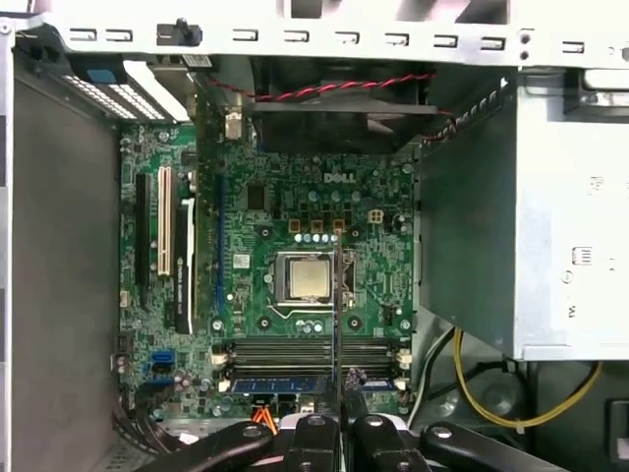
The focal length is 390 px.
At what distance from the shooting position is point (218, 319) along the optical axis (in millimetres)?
324

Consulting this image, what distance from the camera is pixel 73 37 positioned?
165 millimetres

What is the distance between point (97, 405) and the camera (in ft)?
0.96

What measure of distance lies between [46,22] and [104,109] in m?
0.13

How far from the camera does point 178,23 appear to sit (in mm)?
166

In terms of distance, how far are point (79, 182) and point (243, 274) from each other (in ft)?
0.45

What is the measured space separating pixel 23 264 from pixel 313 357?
21.2 centimetres

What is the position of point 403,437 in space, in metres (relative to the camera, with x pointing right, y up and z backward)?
(0.025, -0.055, -0.108)

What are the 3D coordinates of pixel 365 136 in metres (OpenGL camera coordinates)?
(0.033, 0.067, -0.248)

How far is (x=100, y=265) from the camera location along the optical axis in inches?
11.71

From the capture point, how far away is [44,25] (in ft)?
0.54

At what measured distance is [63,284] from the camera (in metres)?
0.25

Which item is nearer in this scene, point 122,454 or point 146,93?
point 146,93

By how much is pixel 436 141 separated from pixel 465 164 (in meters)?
0.06

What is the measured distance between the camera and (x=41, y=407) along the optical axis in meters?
0.23

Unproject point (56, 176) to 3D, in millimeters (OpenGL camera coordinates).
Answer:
(-162, 41, -243)

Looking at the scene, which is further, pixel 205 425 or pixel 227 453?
pixel 205 425

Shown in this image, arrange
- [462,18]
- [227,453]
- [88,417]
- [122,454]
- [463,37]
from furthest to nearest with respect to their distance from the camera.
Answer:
[462,18], [122,454], [88,417], [463,37], [227,453]

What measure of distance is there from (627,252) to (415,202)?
16.8 centimetres

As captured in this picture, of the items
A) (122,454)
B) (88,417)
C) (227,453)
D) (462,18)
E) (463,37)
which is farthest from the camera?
(462,18)

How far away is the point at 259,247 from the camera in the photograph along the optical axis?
12.82 inches

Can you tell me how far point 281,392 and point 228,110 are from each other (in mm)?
222

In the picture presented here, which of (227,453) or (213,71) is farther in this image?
(213,71)
